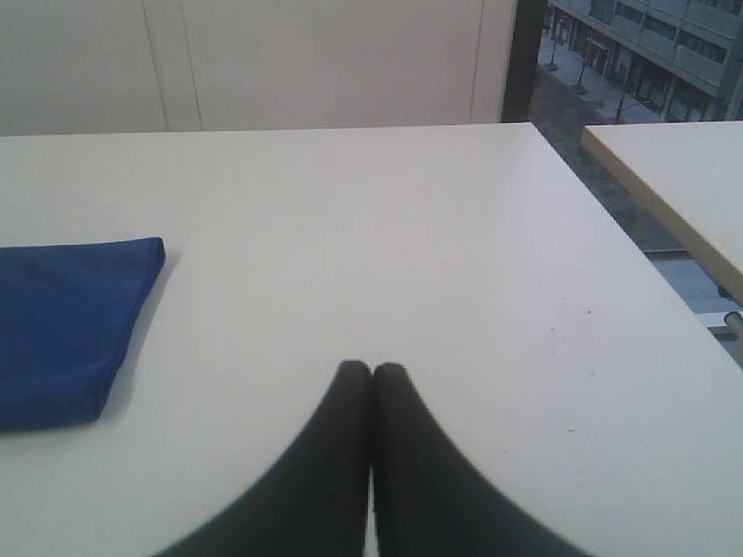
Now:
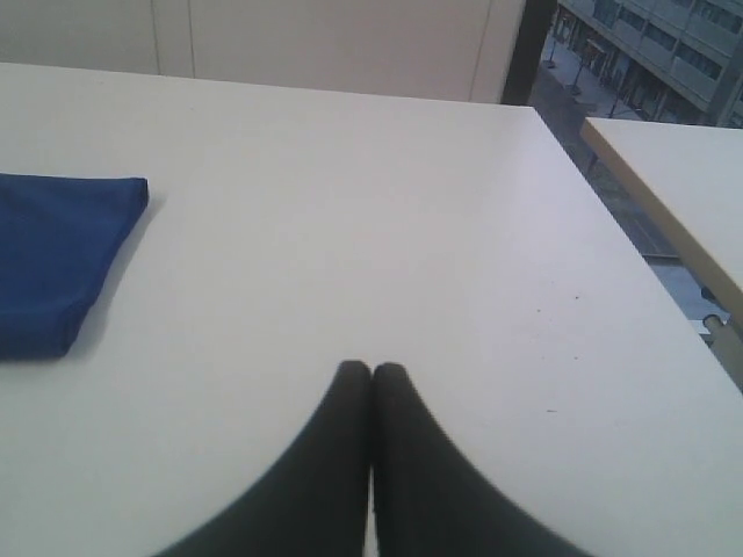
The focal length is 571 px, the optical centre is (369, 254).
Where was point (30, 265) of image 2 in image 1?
[60, 333]
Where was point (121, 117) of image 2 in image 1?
[134, 178]
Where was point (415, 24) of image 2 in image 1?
[409, 51]
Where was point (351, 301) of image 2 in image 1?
[364, 335]
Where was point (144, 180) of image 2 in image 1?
[159, 239]
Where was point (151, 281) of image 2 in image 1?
[173, 336]
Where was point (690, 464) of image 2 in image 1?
[709, 468]
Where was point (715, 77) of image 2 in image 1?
[721, 60]
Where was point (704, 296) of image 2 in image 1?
[721, 295]
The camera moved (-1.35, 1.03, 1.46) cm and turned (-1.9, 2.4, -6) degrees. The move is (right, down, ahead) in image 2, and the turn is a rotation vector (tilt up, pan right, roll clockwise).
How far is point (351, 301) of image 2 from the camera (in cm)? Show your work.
Same point in image 1: (364, 335)
Lens distortion: small
Corrected for the turn = (364, 335) rotated by (1.9, -2.4, 6) degrees = (333, 314)
Shift in x = 333 - 351 = -18 px
Pixels from centre = 333 - 369 = -36 px
Depth = (focal length × move right - pixels from centre × move ahead) / shift = (571 × (-1.35) - (-36) × 1.46) / (-18) = (-770.85 - (-52.56)) / (-18) = -718.29 / (-18) = 39.9 cm
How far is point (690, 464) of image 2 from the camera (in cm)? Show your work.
Same point in image 1: (709, 468)
Lens distortion: small
Corrected for the turn = (709, 468) rotated by (1.9, -2.4, 6) degrees = (651, 474)
Shift in x = 651 - 690 = -39 px
Pixels from centre = 651 - 369 = 282 px
Depth = (focal length × move right - pixels from centre × move ahead) / shift = (571 × (-1.35) - 282 × 1.46) / (-39) = (-770.85 - 411.72) / (-39) = -1182.57 / (-39) = 30.3 cm
